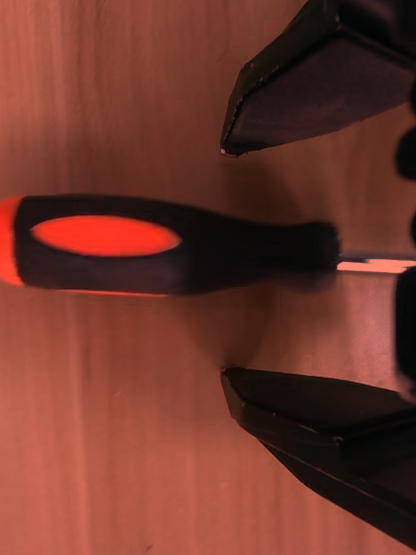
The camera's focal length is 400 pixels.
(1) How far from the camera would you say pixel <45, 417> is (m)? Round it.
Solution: Approximately 0.11 m
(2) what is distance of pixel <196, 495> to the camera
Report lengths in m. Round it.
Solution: Approximately 0.11 m
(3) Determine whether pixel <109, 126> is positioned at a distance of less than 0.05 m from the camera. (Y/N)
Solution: N
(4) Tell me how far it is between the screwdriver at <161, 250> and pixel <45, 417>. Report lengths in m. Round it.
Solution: Approximately 0.06 m
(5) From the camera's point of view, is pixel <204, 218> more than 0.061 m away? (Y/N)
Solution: Y
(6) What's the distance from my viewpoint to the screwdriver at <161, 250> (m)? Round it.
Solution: Approximately 0.09 m
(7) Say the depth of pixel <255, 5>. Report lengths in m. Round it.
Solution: Approximately 0.11 m
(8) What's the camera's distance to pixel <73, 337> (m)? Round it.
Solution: Approximately 0.11 m
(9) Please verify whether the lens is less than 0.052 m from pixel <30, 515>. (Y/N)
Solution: N
